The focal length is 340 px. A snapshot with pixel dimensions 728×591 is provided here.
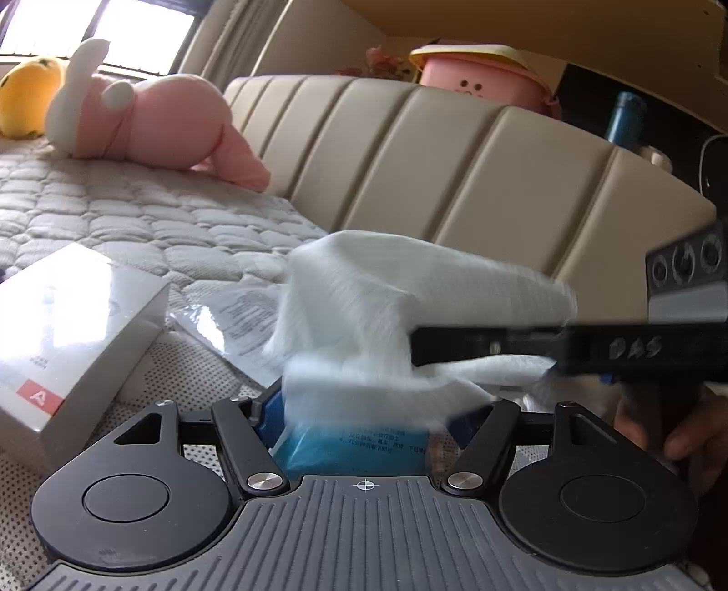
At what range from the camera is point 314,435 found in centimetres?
9.6

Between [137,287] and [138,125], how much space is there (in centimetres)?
51.4

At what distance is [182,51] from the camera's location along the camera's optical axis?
1372mm

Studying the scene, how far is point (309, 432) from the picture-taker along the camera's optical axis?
0.097 meters

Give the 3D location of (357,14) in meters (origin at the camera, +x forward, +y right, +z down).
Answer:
(1.129, -0.032, -1.287)

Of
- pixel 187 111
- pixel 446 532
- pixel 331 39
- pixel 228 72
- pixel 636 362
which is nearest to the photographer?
pixel 446 532

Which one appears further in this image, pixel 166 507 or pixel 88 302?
pixel 88 302

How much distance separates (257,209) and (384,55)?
803mm

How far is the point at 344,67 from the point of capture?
1.253 m

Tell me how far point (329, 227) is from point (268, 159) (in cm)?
31.7

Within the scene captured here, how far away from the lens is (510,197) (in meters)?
0.422

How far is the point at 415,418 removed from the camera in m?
0.096

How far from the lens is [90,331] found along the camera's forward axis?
0.348 feet

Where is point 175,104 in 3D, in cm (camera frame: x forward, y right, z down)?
(46.9, -34.3, -35.3)

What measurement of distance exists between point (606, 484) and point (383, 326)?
7.9 centimetres

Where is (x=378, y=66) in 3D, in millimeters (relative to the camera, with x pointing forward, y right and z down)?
(941, 45, -780)

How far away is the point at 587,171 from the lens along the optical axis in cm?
35.6

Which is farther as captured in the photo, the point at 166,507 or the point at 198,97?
the point at 198,97

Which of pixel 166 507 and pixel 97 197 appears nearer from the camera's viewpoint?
pixel 166 507

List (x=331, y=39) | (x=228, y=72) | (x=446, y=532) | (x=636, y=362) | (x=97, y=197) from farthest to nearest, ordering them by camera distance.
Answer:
(x=228, y=72)
(x=331, y=39)
(x=97, y=197)
(x=636, y=362)
(x=446, y=532)

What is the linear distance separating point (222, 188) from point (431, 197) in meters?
0.375

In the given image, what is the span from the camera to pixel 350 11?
110.0cm

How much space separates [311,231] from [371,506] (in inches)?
19.91
